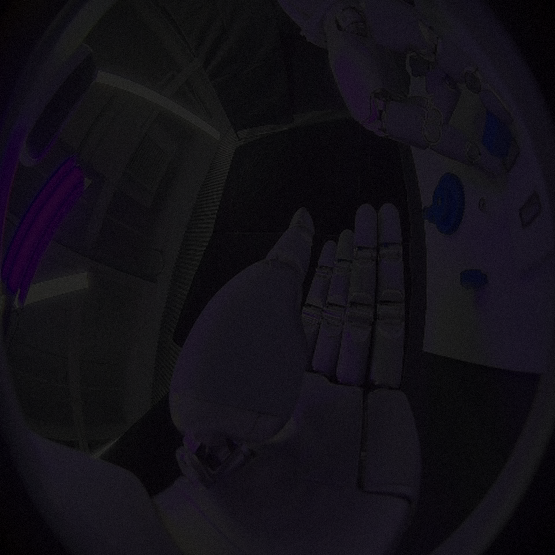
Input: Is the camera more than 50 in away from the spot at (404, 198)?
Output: No.
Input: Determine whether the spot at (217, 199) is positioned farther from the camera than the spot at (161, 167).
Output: No.
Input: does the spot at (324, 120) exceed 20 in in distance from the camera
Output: Yes.
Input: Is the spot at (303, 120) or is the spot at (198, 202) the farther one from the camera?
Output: The spot at (198, 202) is the farther one.
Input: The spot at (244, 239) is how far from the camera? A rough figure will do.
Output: I'd estimate 40 in.
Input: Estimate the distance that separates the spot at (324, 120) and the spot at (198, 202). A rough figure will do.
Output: Approximately 53 in.
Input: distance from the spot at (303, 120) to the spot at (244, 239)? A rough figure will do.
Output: They're about 36 in apart.
